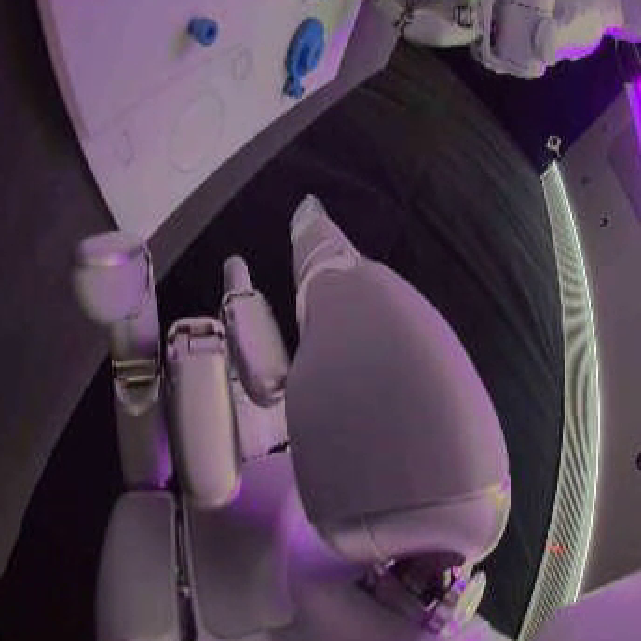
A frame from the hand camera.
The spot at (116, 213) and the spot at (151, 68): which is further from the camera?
The spot at (116, 213).
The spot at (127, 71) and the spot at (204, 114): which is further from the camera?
The spot at (204, 114).
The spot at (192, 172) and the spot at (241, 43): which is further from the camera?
The spot at (192, 172).
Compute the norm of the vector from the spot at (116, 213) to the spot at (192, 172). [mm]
Roughly 84 mm.
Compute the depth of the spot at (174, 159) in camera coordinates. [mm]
Roughly 167 mm.
